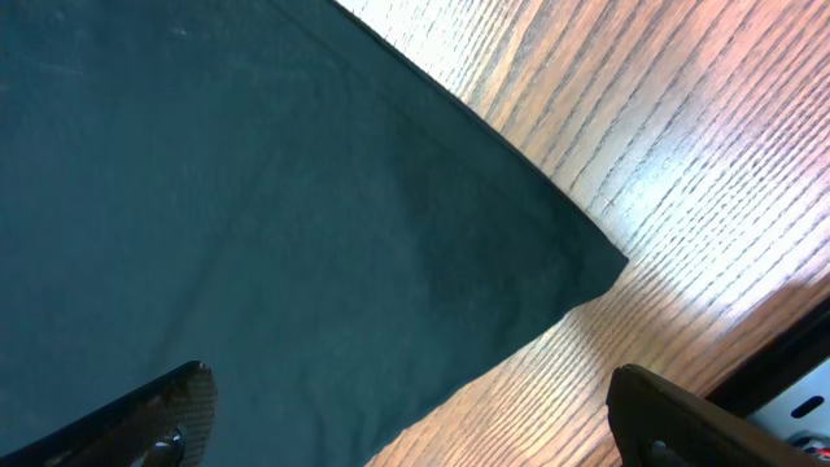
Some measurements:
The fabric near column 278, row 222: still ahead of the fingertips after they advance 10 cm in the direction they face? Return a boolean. true
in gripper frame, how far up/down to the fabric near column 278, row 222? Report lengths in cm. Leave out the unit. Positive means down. 2
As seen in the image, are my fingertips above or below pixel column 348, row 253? below
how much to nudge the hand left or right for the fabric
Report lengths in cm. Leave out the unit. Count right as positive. -8
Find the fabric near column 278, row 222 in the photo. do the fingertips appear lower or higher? lower
